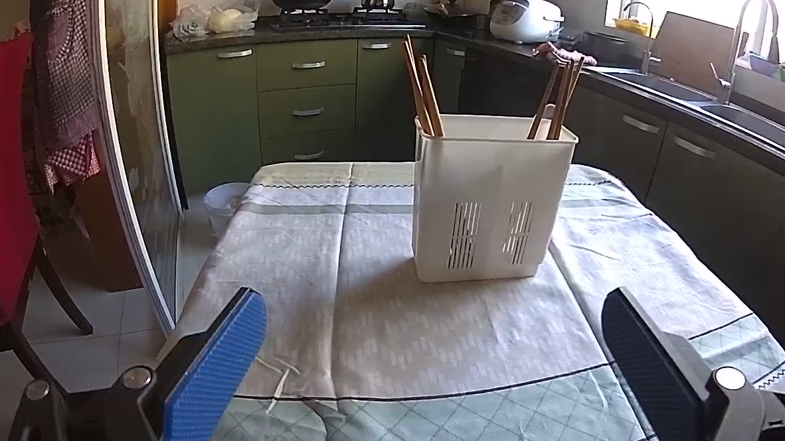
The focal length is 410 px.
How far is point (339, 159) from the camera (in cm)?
198.8
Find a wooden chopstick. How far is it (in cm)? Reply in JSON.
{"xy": [423, 109], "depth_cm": 33.8}
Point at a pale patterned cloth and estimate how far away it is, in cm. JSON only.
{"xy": [408, 432], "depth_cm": 24.9}
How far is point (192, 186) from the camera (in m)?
1.670
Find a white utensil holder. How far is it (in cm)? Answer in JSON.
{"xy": [489, 186], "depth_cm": 35.5}
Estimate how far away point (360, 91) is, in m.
1.878
